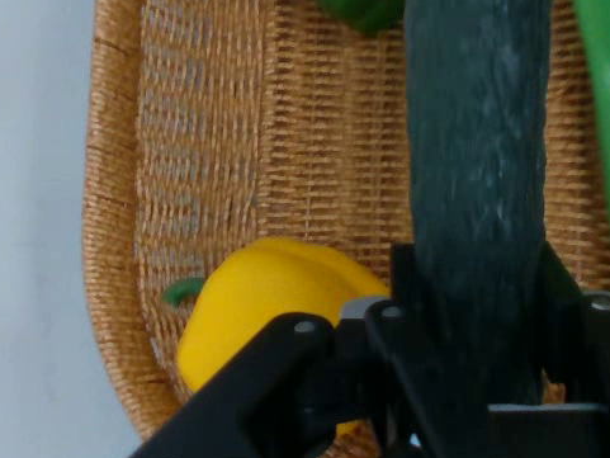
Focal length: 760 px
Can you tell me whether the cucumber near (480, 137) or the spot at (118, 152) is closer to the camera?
cucumber near (480, 137)

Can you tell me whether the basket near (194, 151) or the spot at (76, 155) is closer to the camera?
basket near (194, 151)

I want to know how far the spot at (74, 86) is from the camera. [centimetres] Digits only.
44

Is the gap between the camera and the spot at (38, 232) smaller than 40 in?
Yes.

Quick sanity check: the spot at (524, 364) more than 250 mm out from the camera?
No.

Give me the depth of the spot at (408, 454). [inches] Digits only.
4

